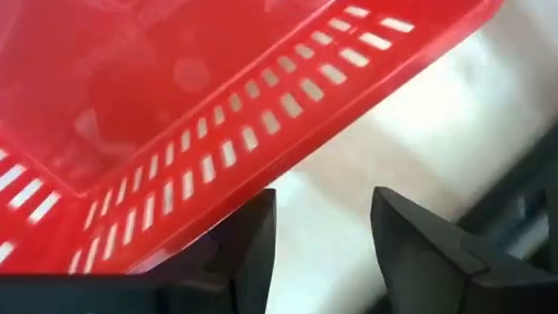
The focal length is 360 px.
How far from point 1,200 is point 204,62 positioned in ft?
0.265

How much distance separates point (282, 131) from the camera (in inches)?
3.54

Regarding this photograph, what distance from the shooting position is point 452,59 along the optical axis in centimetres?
14.5

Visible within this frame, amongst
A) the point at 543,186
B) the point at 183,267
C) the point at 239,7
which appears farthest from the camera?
the point at 543,186

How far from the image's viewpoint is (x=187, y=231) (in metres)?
0.088

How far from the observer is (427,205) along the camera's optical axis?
0.174 metres

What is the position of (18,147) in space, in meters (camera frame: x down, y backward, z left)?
(-0.003, -0.129, 0.091)

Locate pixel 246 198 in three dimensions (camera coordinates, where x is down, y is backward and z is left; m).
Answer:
(0.010, -0.087, 0.008)

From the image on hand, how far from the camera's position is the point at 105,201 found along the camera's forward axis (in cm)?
13.0

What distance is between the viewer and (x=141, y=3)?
116mm

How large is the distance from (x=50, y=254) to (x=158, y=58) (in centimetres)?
7.3

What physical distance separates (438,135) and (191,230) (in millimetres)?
120

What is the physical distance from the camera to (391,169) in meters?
0.163

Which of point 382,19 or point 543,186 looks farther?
point 543,186

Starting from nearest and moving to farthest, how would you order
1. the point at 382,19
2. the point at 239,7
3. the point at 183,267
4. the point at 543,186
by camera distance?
the point at 183,267 < the point at 382,19 < the point at 239,7 < the point at 543,186

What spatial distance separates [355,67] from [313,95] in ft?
0.042

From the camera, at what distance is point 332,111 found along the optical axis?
8.3 centimetres

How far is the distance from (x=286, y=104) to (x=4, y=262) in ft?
0.322

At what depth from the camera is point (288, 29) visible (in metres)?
0.126

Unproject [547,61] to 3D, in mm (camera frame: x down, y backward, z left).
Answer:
(-43, -153, -120)

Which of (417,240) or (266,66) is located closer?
(417,240)

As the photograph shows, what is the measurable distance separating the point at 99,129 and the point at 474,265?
12.4cm
